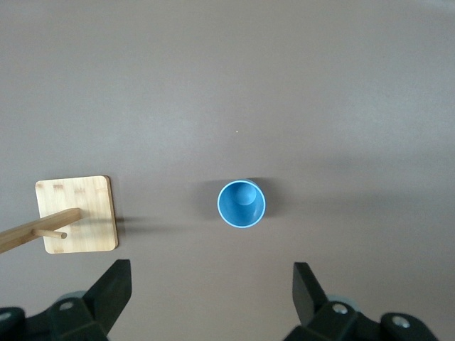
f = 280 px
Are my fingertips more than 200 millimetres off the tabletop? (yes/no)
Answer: Yes.
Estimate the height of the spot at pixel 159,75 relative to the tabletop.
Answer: 0 millimetres.
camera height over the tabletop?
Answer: 547 millimetres.
